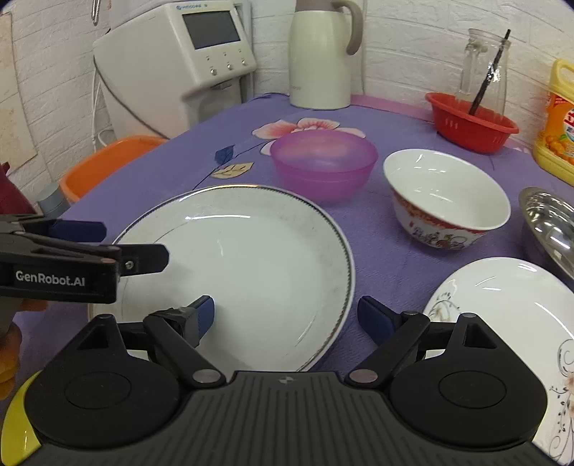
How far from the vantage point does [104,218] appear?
24.6 centimetres

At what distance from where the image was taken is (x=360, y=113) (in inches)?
17.90

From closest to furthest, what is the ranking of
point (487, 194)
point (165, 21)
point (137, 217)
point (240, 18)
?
point (487, 194) < point (137, 217) < point (165, 21) < point (240, 18)

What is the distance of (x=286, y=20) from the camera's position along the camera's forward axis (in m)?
0.488

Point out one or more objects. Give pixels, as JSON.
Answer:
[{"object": "purple bowl", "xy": [323, 165]}, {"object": "steel bowl", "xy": [549, 222]}]

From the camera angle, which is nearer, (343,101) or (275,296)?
(275,296)

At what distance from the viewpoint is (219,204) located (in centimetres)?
19.1

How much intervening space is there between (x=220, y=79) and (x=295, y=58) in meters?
0.172

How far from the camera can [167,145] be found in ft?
1.246

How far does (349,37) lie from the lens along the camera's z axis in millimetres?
391

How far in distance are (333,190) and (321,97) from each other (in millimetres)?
333

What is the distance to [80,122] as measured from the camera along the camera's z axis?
62.9cm

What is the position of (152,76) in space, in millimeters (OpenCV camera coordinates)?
(-309, -359, 479)

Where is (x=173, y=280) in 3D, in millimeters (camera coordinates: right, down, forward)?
(-74, 31, 161)

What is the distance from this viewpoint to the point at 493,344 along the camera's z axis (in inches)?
2.41

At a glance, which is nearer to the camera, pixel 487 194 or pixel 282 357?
pixel 282 357

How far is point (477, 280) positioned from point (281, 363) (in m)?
0.129

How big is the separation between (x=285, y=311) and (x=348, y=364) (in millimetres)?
45
